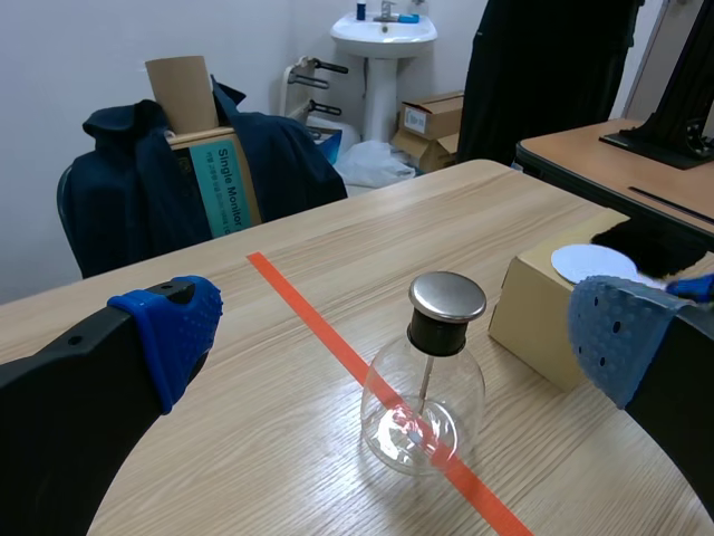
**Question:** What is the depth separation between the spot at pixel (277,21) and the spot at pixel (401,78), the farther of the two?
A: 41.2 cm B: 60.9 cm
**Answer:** A: 41.2 cm

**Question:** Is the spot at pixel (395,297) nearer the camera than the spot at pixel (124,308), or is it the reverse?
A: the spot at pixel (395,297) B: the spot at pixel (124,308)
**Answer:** B: the spot at pixel (124,308)

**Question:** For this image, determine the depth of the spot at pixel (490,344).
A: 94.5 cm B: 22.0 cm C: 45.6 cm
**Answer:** C: 45.6 cm

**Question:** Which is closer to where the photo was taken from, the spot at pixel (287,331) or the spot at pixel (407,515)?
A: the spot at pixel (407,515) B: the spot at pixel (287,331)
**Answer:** A: the spot at pixel (407,515)

